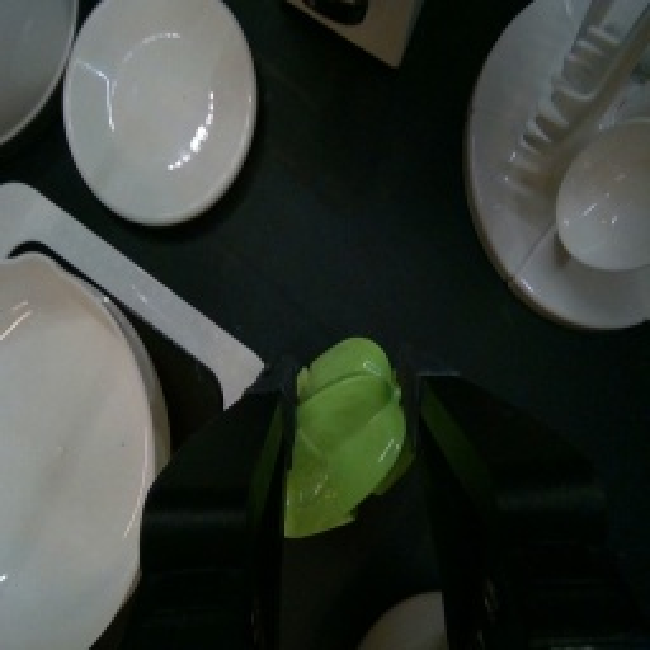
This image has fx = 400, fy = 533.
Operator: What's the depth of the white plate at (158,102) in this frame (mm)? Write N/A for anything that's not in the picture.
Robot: 211 millimetres
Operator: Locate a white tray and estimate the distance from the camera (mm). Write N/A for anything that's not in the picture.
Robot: (77,382), 188 millimetres
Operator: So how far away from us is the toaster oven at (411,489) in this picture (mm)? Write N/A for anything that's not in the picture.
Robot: N/A
